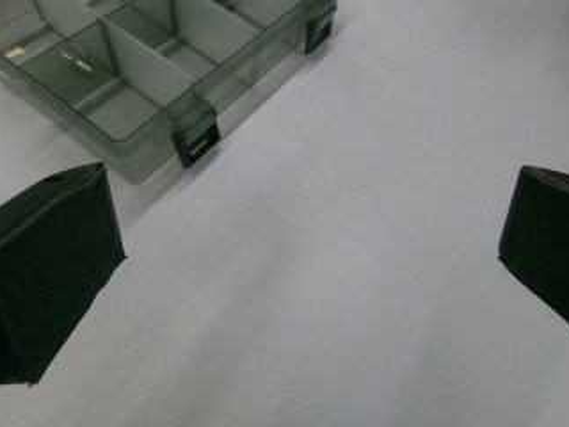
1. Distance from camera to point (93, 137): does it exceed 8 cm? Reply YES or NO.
YES.
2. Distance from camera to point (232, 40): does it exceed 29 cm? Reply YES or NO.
NO.
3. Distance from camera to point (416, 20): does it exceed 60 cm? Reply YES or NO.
NO.
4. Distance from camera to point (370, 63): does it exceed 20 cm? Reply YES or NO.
YES.
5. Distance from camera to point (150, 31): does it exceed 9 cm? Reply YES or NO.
YES.
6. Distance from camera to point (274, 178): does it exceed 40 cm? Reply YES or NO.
NO.
